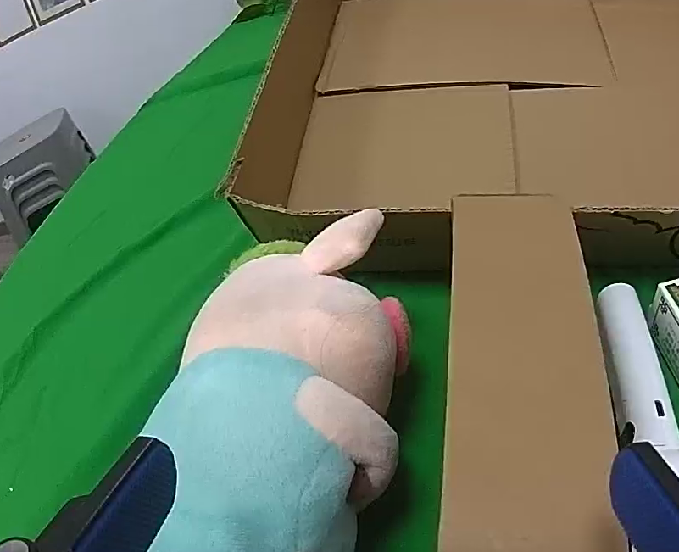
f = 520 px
Q: Which has the larger depth value, the spot at pixel [603, 426] or the spot at pixel [411, 264]? Tell me briefly.
A: The spot at pixel [411, 264] is the more distant one.
Q: Tell me the distance from the viewpoint to the spot at pixel [83, 365]. In mm, please. Tell me briefly.
A: 339 mm or so.
Q: camera to the spot at pixel [469, 241] longer than camera to the spot at pixel [545, 51]?
A: Nope
Q: Please give distance of the spot at pixel [545, 51] from the spot at pixel [173, 244]. In mm, please. Tell me briefly.
A: Around 345 mm, point to point.
Q: I'd like the distance from the camera to the spot at pixel [173, 244]. In mm, please. Tell me briefly.
A: The spot at pixel [173, 244] sits about 413 mm away.
